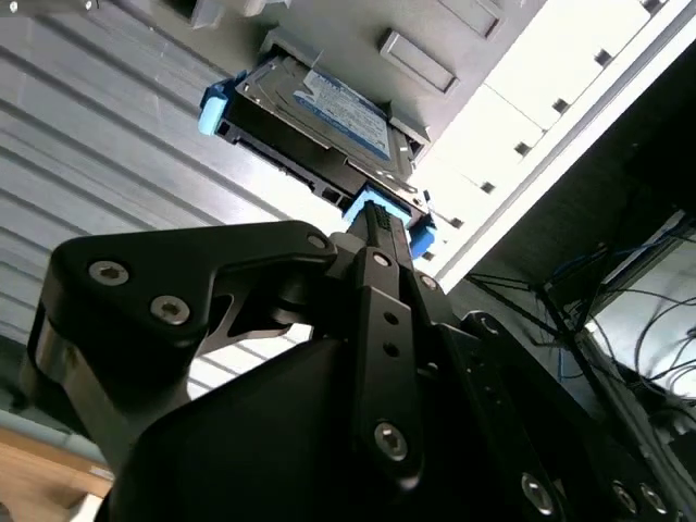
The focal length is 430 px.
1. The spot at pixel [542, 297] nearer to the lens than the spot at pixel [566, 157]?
no
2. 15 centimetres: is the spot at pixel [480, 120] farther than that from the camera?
yes
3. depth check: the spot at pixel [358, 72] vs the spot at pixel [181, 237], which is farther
the spot at pixel [358, 72]
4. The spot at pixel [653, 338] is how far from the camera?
127.8 centimetres
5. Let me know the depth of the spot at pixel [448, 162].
34.3 centimetres
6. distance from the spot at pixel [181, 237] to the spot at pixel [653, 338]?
154.3 centimetres
